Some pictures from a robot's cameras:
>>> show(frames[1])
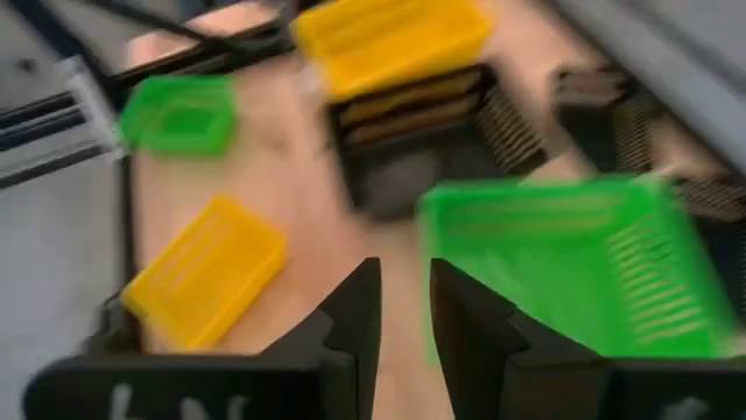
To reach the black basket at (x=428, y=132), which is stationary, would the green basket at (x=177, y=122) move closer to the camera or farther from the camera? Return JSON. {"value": "closer"}
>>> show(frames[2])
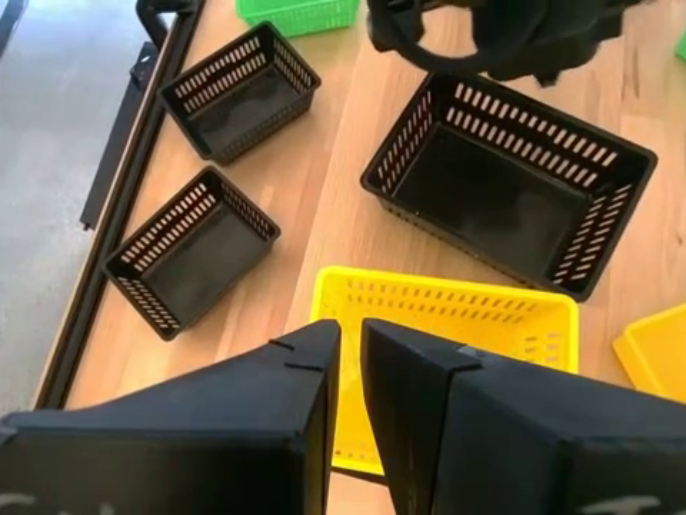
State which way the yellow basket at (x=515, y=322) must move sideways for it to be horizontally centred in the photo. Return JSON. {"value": "left"}
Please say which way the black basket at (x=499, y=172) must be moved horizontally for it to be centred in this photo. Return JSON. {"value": "left"}
